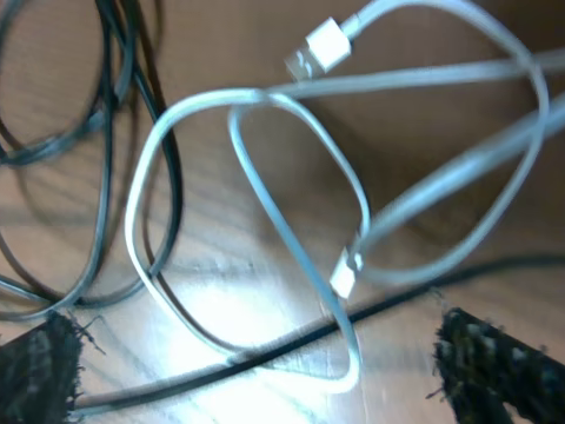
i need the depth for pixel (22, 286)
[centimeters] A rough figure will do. Around 19 cm.
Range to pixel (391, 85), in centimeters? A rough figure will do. Around 16 cm.
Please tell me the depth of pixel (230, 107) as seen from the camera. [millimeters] Around 173 mm.
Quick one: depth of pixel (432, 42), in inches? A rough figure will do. Around 6 in.
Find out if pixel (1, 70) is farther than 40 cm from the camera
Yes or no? No.
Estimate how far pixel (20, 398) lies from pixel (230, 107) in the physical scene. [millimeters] Around 135 mm.
